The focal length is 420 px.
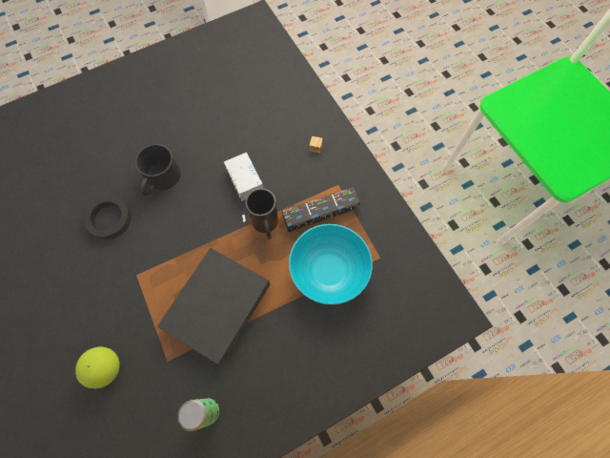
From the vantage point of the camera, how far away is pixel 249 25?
1.280m

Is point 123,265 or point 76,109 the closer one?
point 123,265

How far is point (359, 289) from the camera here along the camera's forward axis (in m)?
0.940

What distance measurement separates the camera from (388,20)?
214.8 cm

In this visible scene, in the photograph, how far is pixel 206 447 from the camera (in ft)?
2.864

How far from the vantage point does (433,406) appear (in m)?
1.190

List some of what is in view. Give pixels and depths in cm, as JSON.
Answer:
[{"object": "mug", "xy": [260, 206], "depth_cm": 104.5}, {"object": "box", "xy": [243, 175], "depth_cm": 104.8}]

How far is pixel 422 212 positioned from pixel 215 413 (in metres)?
1.220

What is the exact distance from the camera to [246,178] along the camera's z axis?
41.12 inches

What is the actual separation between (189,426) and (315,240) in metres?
0.471

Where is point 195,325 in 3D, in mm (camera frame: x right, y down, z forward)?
(-238, 211, 919)

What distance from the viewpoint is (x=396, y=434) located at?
112.3cm

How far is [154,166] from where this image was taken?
1103 millimetres

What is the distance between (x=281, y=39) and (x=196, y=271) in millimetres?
748

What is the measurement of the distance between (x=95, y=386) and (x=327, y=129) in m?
0.822

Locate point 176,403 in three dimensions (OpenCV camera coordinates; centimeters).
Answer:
(-27.5, 37.3, 90.3)

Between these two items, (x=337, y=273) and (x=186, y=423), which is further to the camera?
(x=337, y=273)
